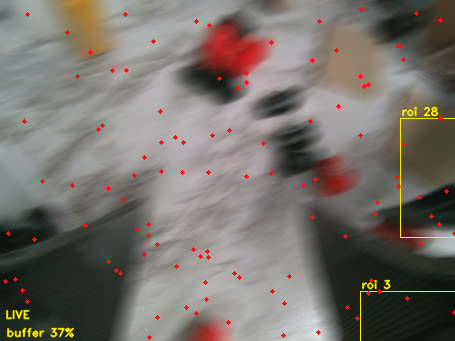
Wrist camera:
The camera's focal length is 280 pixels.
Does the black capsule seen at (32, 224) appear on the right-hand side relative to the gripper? no
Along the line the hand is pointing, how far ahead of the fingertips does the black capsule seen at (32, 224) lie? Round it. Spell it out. two inches
